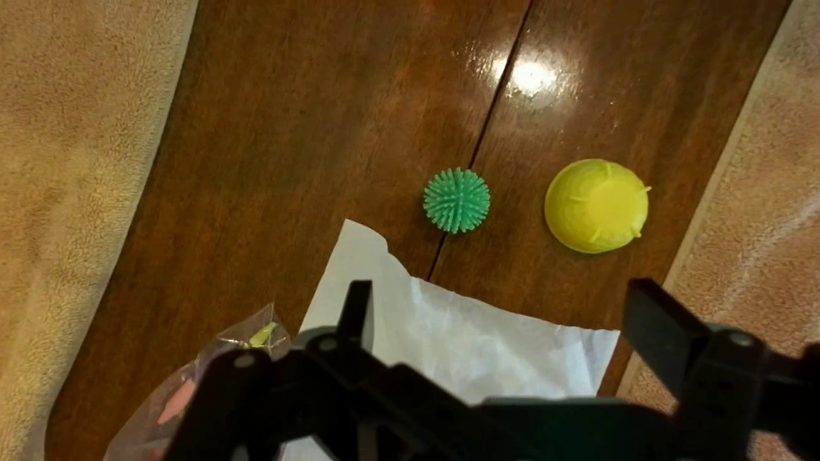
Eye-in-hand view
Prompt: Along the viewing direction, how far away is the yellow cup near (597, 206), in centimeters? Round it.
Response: 26

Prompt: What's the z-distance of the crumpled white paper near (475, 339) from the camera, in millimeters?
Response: 269

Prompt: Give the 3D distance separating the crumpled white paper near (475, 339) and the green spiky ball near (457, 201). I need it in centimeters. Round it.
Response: 8

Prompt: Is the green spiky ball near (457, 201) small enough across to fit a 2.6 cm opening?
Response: No

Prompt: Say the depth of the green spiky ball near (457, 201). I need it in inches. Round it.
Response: 10

